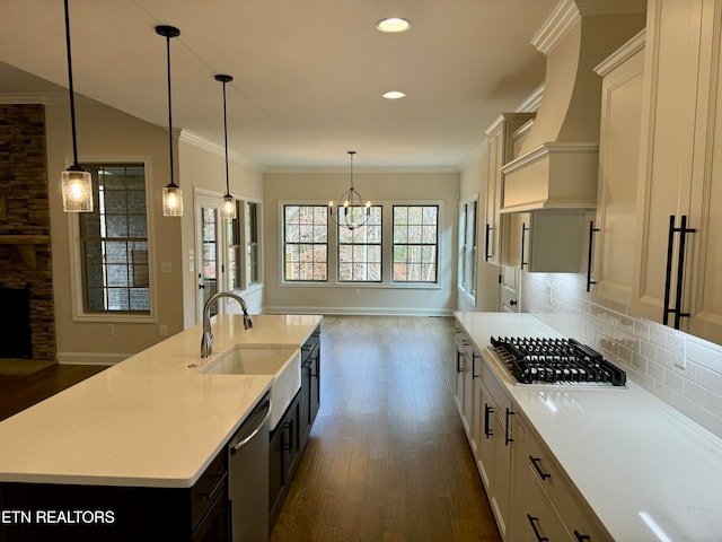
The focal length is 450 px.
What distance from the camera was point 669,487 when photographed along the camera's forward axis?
1302mm

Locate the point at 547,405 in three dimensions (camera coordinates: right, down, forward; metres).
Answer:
(0.78, 0.56, 1.89)

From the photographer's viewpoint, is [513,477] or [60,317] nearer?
[513,477]

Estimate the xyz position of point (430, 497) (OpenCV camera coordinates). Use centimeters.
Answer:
(43, 139, 279)

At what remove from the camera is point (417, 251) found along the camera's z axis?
8516 millimetres

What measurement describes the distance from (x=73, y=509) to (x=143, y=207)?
176 inches

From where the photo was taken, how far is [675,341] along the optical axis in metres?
1.84

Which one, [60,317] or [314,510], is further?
[60,317]

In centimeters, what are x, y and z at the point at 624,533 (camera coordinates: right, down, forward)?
(64, 64, 110)

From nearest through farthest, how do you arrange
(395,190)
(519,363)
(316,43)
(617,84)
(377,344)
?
1. (617,84)
2. (519,363)
3. (316,43)
4. (377,344)
5. (395,190)

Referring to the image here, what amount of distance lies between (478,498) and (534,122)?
229 centimetres

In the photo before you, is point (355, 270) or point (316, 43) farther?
point (355, 270)

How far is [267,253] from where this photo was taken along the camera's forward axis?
28.3ft

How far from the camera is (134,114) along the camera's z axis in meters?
4.49

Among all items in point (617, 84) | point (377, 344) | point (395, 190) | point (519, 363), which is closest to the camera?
point (617, 84)

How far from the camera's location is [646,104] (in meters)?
1.48

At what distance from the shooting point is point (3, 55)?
291cm

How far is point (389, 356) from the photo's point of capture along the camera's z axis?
19.1 ft

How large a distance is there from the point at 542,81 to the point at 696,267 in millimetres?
2650

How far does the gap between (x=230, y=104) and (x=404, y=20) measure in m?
2.18

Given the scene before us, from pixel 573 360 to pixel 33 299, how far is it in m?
5.68

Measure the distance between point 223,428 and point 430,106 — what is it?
342 centimetres

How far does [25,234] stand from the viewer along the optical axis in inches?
203
